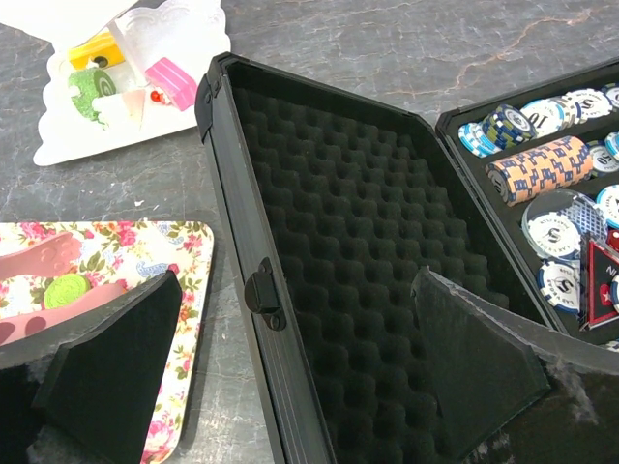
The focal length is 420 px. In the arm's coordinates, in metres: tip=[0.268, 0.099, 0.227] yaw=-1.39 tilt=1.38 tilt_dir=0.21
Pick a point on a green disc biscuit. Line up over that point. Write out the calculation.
Green disc biscuit: pixel (71, 285)
Where the gripper would land: (317, 328)
Offset right in the picture ≈ -0.257 m
Offset up in the picture ≈ 0.091 m
Picture right, in the arm's axes = (cos(yaw), sin(yaw)) = (cos(-1.39), sin(-1.39)) = (0.180, -0.984)
Picture up, in the arm's axes = (-sin(yaw), cos(yaw)) = (0.984, 0.180)
Move = offset right × picture right + offset up × picture up = -0.257 × (0.180, -0.984) + 0.091 × (0.984, 0.180) = (0.043, 0.269) m
Goal = tip + move = (0.268, 0.099) + (0.043, 0.269) = (0.311, 0.368) m
Distance to move = √(0.043² + 0.269²) = 0.272 m
Lined up to begin with (within 0.02 m)? 0.272 ≥ 0.02, so no
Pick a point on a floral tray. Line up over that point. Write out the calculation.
Floral tray: pixel (130, 250)
Where the gripper would land: (317, 328)
Offset right in the picture ≈ -0.206 m
Offset up in the picture ≈ 0.128 m
Picture right, in the arm's axes = (cos(yaw), sin(yaw)) = (cos(-1.39), sin(-1.39)) = (0.180, -0.984)
Picture up, in the arm's axes = (-sin(yaw), cos(yaw)) = (0.984, 0.180)
Move = offset right × picture right + offset up × picture up = -0.206 × (0.180, -0.984) + 0.128 × (0.984, 0.180) = (0.089, 0.226) m
Goal = tip + move = (0.268, 0.099) + (0.089, 0.226) = (0.357, 0.325) m
Distance to move = √(0.089² + 0.226²) = 0.243 m
Lined up to begin with (within 0.02 m)? 0.243 ≥ 0.02, so no
